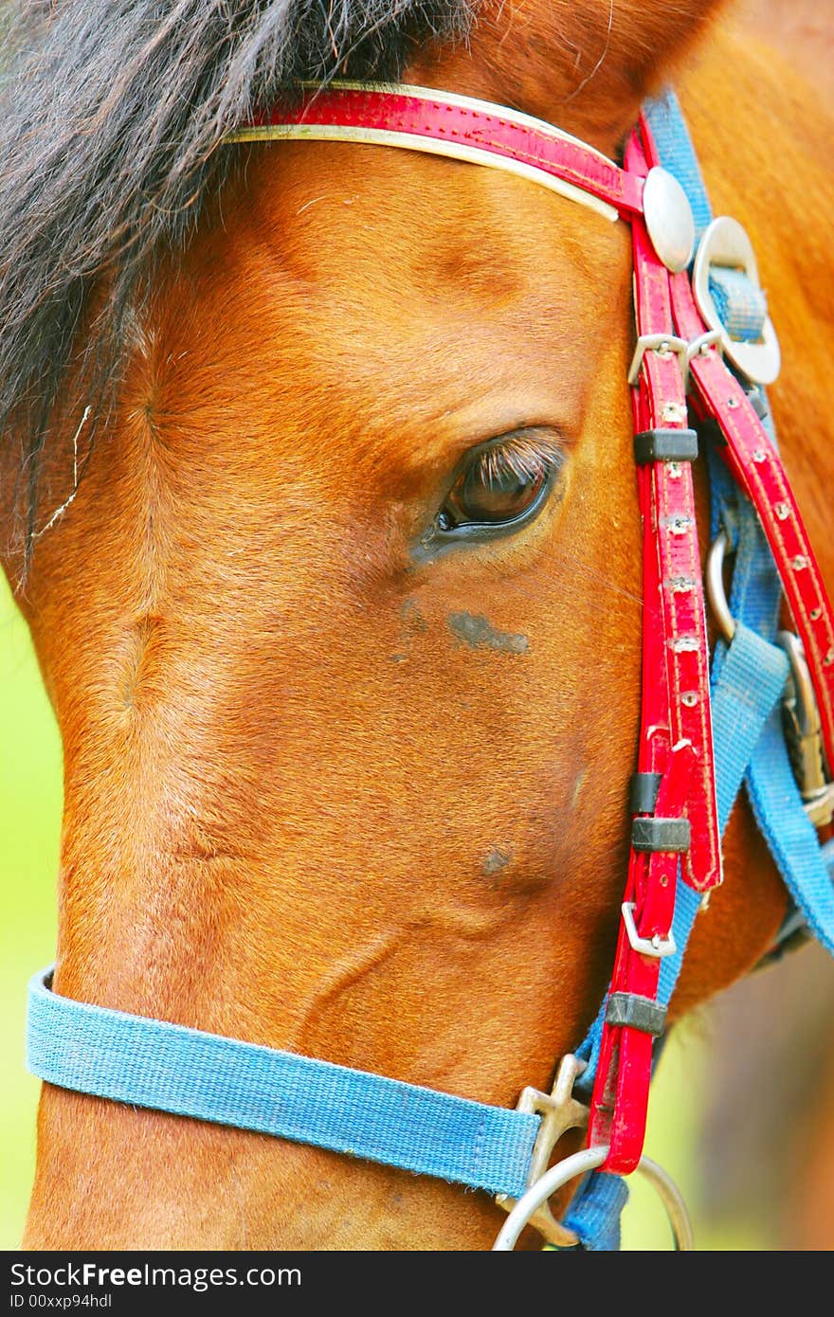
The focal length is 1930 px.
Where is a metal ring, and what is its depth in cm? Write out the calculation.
Pixel: (591, 1164)
Edges: (516, 1204), (681, 1196)
Size in the image = sqrt((681 - 516)^2 + (1204 - 1196)^2) = 165 px
True size ≈ 5.4 cm
Distance from the camera = focal length * true size / size in the image = 1930 * 5.4 / 165 = 63.2 cm
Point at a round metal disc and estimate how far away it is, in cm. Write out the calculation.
Pixel: (668, 219)
Edges: (657, 166), (679, 270)
Size in the image = sqrt((679 - 657)^2 + (270 - 166)^2) = 106 px
True size ≈ 3.7 cm
Distance from the camera = focal length * true size / size in the image = 1930 * 3.7 / 106 = 67.4 cm
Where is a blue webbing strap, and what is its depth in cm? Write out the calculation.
Pixel: (276, 1093)
Edges: (30, 1030), (529, 1161)
Size in the image = sqrt((529 - 30)^2 + (1161 - 1030)^2) = 516 px
True size ≈ 15.8 cm
Distance from the camera = focal length * true size / size in the image = 1930 * 15.8 / 516 = 59.1 cm
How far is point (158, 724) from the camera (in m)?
0.597
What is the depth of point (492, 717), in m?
0.618
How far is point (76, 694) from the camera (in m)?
0.622
